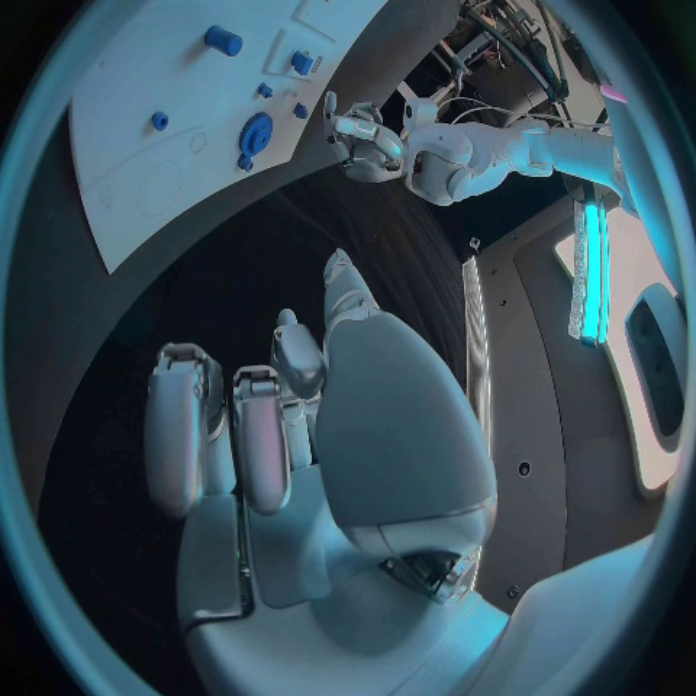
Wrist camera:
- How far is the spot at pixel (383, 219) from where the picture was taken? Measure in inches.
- 49.3 in
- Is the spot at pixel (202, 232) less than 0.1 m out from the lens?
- No
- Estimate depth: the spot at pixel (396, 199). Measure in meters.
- 1.542 m
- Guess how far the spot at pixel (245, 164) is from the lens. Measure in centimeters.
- 23.5 cm
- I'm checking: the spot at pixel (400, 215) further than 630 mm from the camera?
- Yes
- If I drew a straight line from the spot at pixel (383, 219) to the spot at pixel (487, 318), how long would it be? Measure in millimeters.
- 1485 mm
